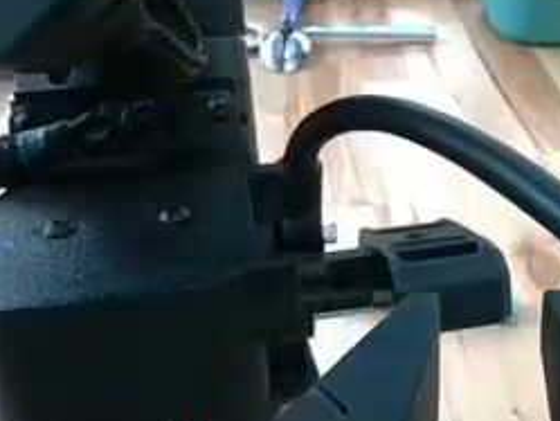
(1) I want to know how far the spot at pixel (41, 237) is from the camera. No need to be exact.
Solution: Approx. 16 cm.
(2) I want to know how far the spot at pixel (86, 244) is from the camera. No need to be exact.
Solution: Approx. 15 cm.
(3) I want to know how far the spot at pixel (201, 176) is from the camera. No need to be exact.
Solution: Approx. 17 cm.
(4) I want to know how far the spot at pixel (516, 30) is from the camera. No need to be exact.
Solution: Approx. 52 cm.
(5) I want to know how far the spot at pixel (419, 52) is from the camera. No need to be exact.
Solution: Approx. 53 cm.
(6) I want to know how far the spot at pixel (419, 302) is from the camera. No need to be exact.
Solution: Approx. 10 cm.
(7) Say the depth of the spot at pixel (369, 3). No need to be exact.
Solution: Approx. 61 cm.
